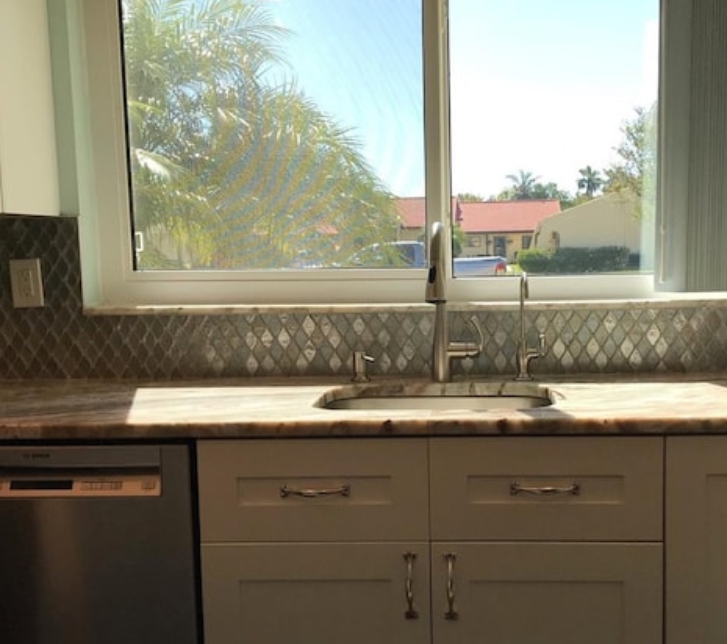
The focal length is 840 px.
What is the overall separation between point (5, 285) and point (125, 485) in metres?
0.91

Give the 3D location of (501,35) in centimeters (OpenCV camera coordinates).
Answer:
(36, -75, 224)

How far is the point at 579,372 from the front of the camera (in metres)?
2.14

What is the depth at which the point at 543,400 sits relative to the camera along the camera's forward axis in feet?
6.46

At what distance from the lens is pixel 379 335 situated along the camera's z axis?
2200 millimetres

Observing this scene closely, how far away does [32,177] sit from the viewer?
2.12m

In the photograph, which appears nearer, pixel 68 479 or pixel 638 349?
pixel 68 479

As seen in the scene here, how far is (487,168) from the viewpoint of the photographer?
2.25 metres

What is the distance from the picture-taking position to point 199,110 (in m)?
2.31

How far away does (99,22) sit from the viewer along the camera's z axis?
2.32 m

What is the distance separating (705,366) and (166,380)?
139 cm

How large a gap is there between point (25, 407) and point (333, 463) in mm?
712

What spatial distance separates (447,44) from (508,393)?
0.93 m

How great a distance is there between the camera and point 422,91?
7.40 feet

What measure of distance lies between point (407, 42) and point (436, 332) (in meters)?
0.78

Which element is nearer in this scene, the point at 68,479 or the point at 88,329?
the point at 68,479

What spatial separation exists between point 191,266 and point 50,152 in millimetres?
448

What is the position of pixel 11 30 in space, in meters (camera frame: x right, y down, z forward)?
(-0.81, -0.68, 2.05)

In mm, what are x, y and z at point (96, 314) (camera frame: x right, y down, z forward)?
(-705, -17, 2281)

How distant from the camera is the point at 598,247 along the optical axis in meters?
2.22

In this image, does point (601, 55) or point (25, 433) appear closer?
point (25, 433)
